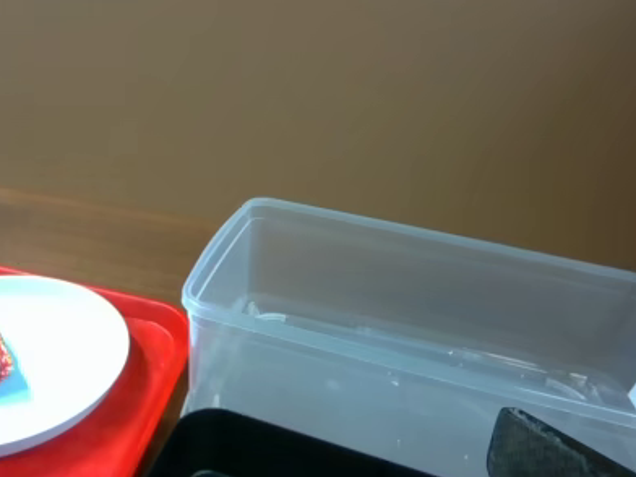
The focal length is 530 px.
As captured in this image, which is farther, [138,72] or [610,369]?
[138,72]

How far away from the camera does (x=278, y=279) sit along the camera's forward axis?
0.454 m

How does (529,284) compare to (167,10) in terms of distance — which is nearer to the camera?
(529,284)

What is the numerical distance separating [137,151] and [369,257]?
32.0cm

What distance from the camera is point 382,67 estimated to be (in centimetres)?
55.3

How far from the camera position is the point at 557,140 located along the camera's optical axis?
582mm

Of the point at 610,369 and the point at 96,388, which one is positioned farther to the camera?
the point at 610,369

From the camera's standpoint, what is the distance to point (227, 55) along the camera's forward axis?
0.549 meters

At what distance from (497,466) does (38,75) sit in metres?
0.622

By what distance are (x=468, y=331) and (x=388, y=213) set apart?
0.201 meters

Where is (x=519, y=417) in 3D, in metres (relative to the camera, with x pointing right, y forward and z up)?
(0.033, 0.093, -0.030)

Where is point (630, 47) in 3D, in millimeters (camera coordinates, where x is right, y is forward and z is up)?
(291, 544, 180)

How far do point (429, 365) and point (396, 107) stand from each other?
14.26 inches

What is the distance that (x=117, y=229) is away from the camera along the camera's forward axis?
1.829 feet

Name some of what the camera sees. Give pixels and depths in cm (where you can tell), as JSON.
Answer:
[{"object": "pale blue plate", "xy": [65, 346], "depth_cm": 35.8}, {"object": "clear tub", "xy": [437, 338]}]

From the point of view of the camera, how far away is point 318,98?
0.567 metres

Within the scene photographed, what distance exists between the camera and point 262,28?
0.539 meters

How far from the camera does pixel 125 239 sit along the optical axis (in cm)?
54.2
